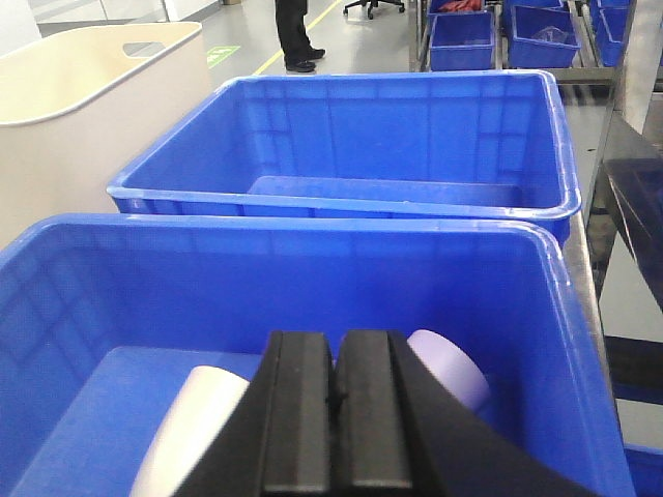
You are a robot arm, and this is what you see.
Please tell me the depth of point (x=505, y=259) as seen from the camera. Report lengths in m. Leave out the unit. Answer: 0.370
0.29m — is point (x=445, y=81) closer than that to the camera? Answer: no
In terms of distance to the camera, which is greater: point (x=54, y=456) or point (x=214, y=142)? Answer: point (x=214, y=142)
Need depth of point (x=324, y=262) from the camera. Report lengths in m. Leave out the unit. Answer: 0.405
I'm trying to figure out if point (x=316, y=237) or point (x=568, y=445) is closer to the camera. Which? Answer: point (x=568, y=445)
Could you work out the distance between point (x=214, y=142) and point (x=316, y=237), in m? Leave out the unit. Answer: 0.307
